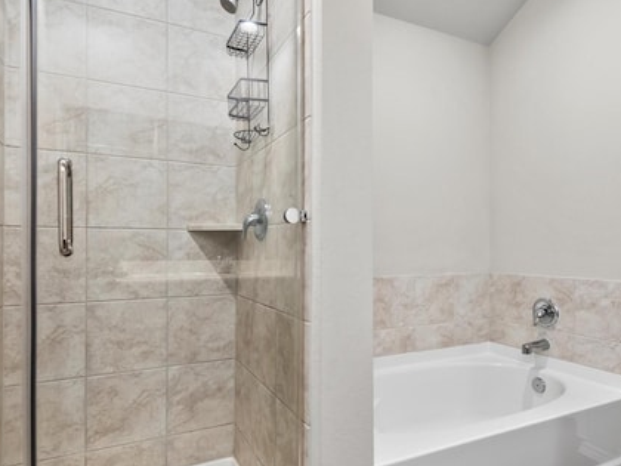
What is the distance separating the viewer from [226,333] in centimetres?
175

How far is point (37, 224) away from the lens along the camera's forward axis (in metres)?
1.45

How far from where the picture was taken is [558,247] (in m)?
2.26

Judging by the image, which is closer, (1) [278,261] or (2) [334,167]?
(2) [334,167]

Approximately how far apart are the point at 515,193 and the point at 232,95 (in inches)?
68.3

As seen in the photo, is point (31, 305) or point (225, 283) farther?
point (225, 283)

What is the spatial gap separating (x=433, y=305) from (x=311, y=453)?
149cm

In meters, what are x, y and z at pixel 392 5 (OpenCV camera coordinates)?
(0.46, -1.25, 2.43)

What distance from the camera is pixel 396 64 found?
2491 mm

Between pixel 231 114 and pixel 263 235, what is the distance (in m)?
0.51

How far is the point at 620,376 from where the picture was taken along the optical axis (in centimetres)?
190

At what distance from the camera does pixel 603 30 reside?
80.7 inches

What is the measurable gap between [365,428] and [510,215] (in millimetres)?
1804

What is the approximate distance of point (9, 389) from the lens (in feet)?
4.91

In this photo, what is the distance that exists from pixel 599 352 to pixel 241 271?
5.60 feet

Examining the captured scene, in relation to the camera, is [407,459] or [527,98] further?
[527,98]

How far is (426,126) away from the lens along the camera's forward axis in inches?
101

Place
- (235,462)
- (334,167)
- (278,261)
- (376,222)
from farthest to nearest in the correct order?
(376,222), (235,462), (278,261), (334,167)

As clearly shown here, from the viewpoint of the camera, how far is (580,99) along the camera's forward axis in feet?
7.09

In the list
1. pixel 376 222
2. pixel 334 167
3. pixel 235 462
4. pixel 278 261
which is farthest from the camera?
pixel 376 222

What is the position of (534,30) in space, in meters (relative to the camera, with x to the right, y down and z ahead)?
(1.26, -1.14, 2.42)

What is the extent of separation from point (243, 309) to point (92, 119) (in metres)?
0.85

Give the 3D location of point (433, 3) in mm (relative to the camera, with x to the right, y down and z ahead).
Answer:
(694, -1277, 2452)
